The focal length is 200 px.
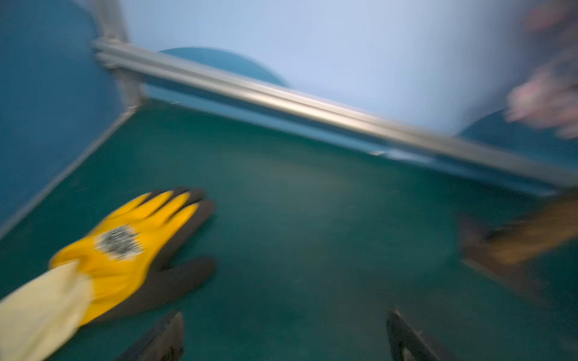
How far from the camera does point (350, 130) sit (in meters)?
0.497

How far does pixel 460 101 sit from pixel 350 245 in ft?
1.341

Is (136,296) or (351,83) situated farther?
(351,83)

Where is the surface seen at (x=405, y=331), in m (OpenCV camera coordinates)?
(0.046, 0.051, 0.078)

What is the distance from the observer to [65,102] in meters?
0.324

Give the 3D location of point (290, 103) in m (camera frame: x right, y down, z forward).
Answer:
(0.009, -0.174, 0.438)

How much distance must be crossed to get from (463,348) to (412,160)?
40.6 centimetres

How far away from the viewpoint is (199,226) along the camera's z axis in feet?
0.965

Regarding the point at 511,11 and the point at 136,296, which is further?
the point at 511,11

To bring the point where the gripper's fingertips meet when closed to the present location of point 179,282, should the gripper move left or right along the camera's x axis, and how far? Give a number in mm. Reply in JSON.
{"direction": "left", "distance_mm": 124}

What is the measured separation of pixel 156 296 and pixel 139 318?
2.5 centimetres

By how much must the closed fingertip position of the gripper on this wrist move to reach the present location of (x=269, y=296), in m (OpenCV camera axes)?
(-0.021, 0.080, 0.167)

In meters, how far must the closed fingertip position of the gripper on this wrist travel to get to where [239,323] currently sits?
0.179

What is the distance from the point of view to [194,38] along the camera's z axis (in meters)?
0.402

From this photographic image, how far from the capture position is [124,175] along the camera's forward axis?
1.028 ft

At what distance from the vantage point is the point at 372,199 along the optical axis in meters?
0.442

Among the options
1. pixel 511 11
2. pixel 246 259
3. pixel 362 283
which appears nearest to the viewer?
pixel 246 259

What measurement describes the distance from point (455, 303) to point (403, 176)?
289mm

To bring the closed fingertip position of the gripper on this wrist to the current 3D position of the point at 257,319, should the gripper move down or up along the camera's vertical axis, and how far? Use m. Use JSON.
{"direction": "down", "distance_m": 0.096}

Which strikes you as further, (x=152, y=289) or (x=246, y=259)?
(x=246, y=259)

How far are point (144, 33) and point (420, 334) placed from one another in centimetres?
57.8

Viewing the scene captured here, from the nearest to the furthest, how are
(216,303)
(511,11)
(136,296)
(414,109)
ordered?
(136,296) → (216,303) → (511,11) → (414,109)

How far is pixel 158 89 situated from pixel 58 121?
0.180 m

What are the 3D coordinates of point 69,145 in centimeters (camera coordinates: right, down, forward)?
(-34.7, -6.6, 32.3)

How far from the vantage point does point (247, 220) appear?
322mm

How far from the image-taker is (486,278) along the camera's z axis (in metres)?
0.384

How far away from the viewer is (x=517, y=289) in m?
0.379
